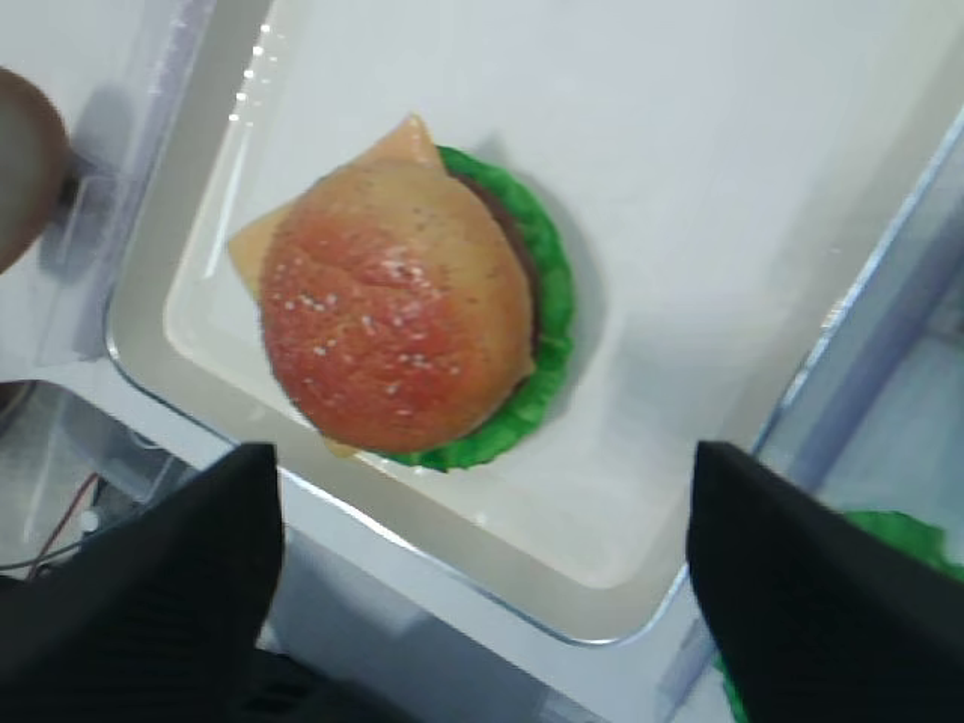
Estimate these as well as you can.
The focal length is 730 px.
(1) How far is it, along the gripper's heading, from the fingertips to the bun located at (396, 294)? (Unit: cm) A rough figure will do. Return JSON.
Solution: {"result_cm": 9}
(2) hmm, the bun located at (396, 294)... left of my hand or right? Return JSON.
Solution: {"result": "left"}
